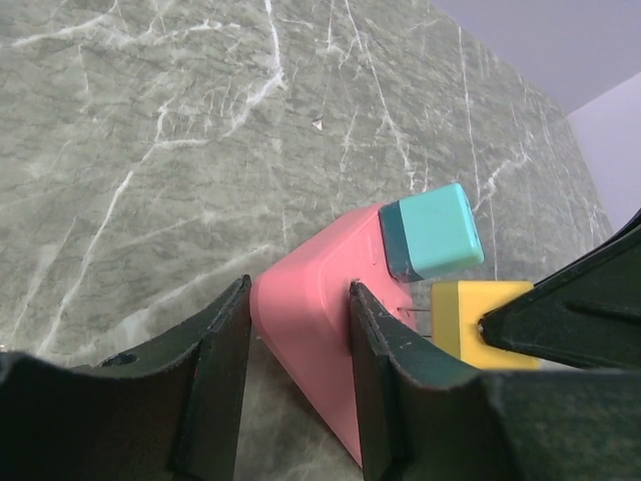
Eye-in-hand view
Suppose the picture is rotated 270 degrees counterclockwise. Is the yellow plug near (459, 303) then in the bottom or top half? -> bottom
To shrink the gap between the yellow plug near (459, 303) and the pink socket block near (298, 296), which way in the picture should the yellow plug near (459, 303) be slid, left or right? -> left
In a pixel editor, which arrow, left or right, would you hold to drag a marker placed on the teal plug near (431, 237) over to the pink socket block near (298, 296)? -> left
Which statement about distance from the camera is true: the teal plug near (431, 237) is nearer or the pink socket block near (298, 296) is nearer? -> the pink socket block is nearer
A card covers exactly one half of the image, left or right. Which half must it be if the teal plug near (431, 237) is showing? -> left
